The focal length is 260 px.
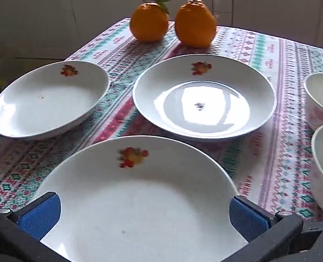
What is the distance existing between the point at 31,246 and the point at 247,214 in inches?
3.40

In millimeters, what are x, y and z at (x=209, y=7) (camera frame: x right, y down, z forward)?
(211, -535, 1037)

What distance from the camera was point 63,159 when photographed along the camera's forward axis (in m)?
0.293

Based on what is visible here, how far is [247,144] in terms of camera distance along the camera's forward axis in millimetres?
296

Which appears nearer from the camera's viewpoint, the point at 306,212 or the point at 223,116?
the point at 306,212

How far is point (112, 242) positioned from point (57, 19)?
1.451 meters

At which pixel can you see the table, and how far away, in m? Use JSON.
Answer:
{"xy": [288, 59], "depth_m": 0.449}

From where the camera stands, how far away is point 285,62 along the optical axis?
440 mm

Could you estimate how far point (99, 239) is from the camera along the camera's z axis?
213mm

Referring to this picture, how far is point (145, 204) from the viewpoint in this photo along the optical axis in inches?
9.42

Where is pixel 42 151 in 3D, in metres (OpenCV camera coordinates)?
(-0.149, 0.025, 0.304)

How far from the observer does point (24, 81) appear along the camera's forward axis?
38.3 centimetres

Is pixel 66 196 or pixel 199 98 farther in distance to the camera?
pixel 199 98

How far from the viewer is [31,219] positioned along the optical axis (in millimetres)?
97

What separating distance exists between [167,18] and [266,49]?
0.684 feet

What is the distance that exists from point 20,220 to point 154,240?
0.470 feet

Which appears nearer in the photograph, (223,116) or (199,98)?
(223,116)

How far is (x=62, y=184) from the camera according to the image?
0.236 meters
